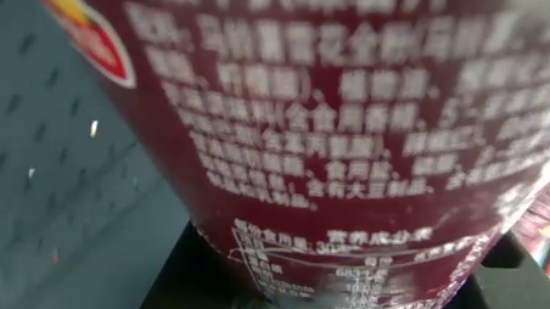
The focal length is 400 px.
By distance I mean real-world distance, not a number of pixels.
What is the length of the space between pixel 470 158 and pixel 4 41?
0.732 ft

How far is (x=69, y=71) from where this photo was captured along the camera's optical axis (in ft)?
0.766

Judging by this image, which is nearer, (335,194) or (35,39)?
(335,194)

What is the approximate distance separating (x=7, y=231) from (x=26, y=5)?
142mm

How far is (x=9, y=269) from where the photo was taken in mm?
276

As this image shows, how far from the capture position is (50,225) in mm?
285

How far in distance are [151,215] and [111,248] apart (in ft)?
0.125

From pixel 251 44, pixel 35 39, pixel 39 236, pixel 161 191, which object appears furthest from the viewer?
pixel 161 191

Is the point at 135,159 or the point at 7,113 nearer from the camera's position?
the point at 7,113

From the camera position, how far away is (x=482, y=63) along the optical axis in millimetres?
32

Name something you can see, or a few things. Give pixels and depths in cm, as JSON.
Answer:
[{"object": "can", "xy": [327, 125], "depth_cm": 3.7}]

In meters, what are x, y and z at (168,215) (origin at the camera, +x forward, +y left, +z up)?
(0.331, 0.085, -0.050)

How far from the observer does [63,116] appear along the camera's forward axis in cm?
24.7

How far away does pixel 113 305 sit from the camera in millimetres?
294

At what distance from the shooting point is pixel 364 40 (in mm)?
31

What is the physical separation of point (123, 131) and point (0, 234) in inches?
3.79

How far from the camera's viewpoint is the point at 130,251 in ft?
1.037

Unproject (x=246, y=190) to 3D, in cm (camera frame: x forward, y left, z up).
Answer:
(4.8, 0.3, -0.4)
